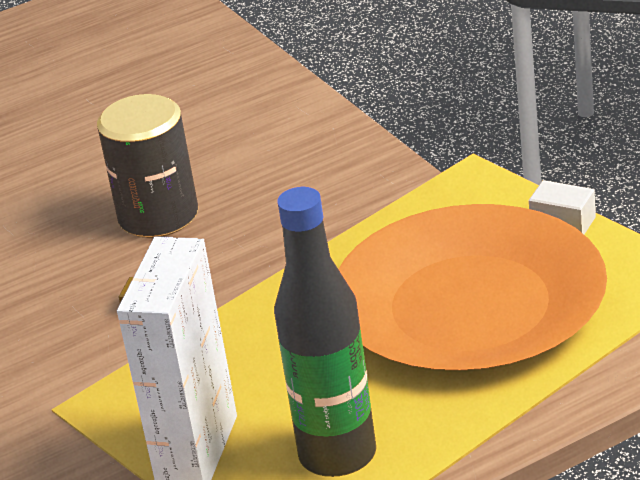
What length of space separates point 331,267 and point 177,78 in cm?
64.6

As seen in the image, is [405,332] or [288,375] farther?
[405,332]

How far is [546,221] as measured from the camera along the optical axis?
5.476 feet

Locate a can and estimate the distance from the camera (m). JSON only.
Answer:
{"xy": [148, 165], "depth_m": 1.716}

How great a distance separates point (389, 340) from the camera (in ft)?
5.181

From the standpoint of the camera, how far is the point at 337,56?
3.766m

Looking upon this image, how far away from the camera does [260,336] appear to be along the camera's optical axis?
5.325 ft

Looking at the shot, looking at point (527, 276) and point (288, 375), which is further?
point (527, 276)

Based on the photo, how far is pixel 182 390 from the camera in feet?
4.646

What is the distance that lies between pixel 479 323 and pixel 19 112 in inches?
23.82

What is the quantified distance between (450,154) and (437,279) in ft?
5.912

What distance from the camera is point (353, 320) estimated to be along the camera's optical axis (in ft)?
4.621

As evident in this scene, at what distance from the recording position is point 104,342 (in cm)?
164.6

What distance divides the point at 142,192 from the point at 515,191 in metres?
0.330

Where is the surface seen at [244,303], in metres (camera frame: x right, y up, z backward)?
(-0.064, -0.053, -1.663)

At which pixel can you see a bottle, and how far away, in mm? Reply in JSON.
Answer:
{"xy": [321, 346], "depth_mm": 1401}

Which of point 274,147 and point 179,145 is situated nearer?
point 179,145

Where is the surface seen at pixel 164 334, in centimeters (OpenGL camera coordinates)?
(-10.9, -6.6, -138.8)

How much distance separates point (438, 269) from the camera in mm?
1662
